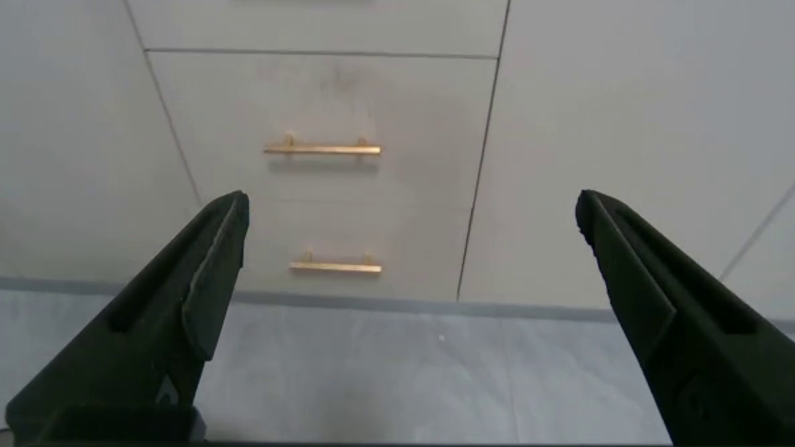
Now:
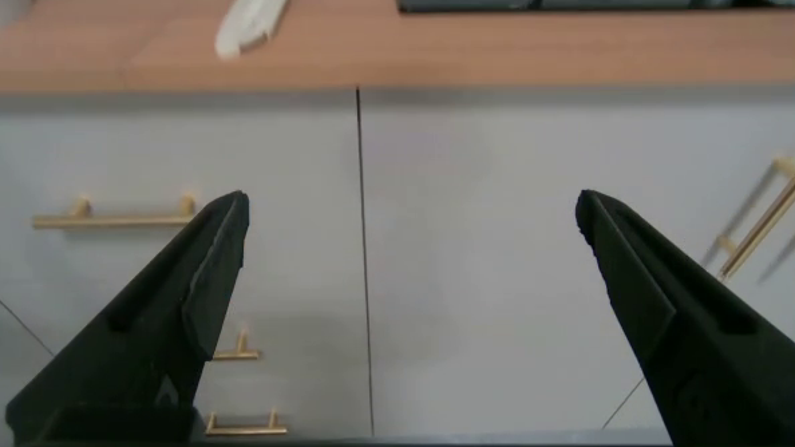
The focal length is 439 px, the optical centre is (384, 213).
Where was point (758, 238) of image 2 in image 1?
out of view
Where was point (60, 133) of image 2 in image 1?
out of view
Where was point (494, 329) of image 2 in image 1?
[604, 167]
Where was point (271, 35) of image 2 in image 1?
out of view
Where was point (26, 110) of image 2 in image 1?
out of view
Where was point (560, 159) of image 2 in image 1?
out of view
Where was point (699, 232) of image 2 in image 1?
out of view
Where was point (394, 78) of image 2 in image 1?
out of view
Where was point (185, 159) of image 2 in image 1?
out of view
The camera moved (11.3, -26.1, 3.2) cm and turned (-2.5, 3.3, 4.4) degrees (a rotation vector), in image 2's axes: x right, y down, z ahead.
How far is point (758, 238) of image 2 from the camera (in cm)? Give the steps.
Same point in image 1: out of view, so can't triangulate
Depth ≈ 43.7 cm
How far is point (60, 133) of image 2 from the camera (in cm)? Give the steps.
Same point in image 1: out of view, so can't triangulate
Depth ≈ 31.9 cm
